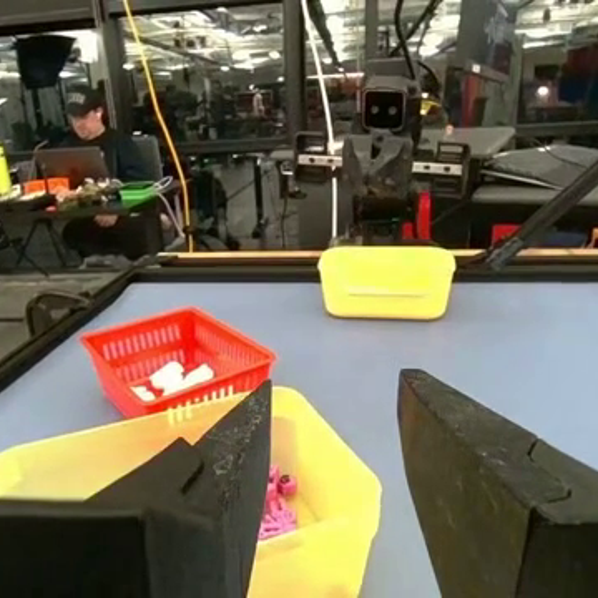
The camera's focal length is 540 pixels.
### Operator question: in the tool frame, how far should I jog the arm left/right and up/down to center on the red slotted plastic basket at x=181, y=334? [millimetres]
left 101 mm / down 151 mm

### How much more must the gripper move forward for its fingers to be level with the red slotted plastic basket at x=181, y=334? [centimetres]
38.8 cm

